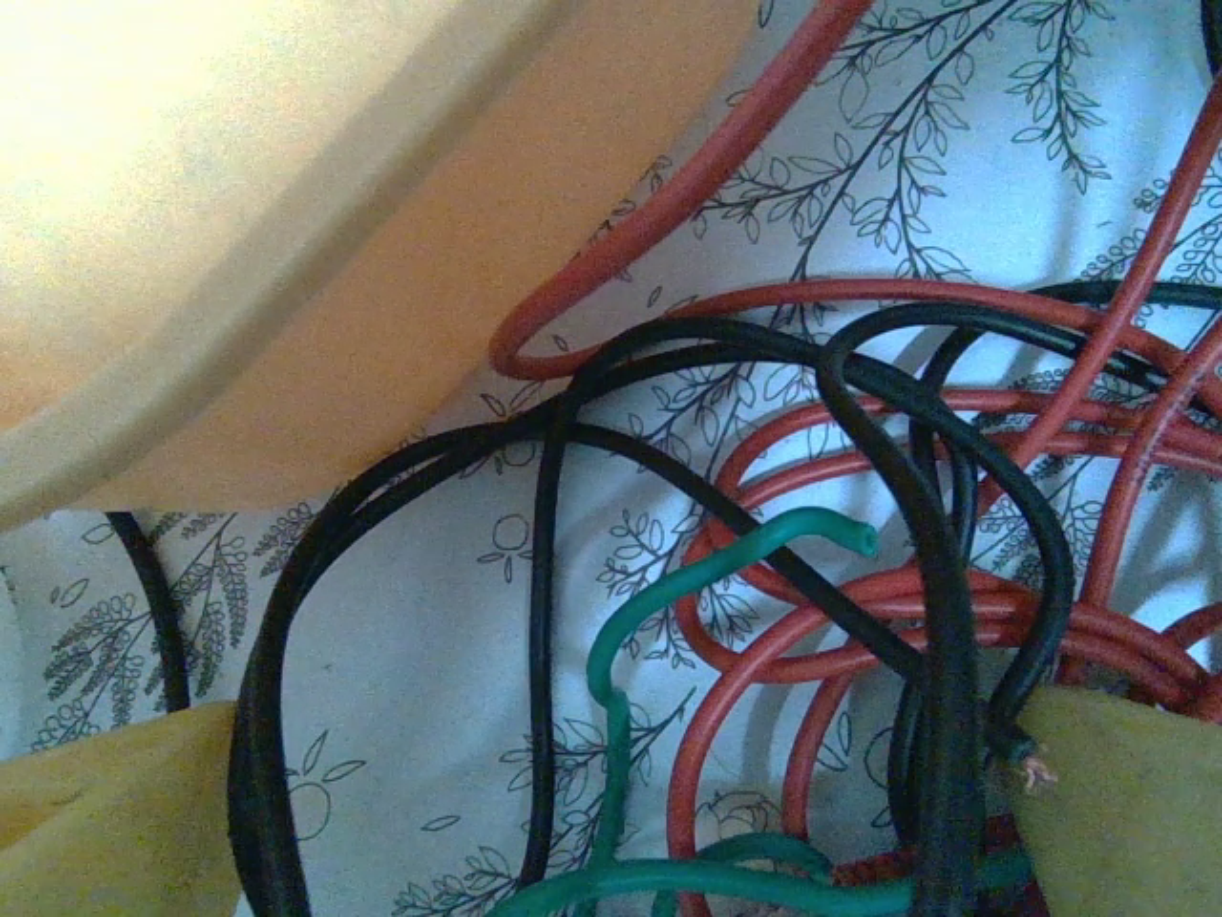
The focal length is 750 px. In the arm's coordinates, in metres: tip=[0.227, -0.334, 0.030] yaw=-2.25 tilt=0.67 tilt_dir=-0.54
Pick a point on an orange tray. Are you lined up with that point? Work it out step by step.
Orange tray: at (287, 287)
Spot straight below the gripper: (642, 717)
Gap right in the image: about -0.019 m
Gap up in the image: about 0.038 m
Image right, in the arm's axes = (cos(yaw), sin(yaw)) = (cos(-2.25), sin(-2.25)) = (-0.628, -0.778)
Image up, in the arm's axes = (-sin(yaw), cos(yaw)) = (0.778, -0.628)
Move = gap right * image right + gap up * image up = -0.019 * (-0.628, -0.778) + 0.038 * (0.778, -0.628) = (0.041, -0.009) m
Goal = tip + move = (0.227, -0.334) + (0.041, -0.009) = (0.268, -0.343) m
Distance to move = sqrt(0.041^2 + (-0.009)^2) = 0.042 m
Lined up (within 0.02 m)? 0.042 >= 0.02, so no
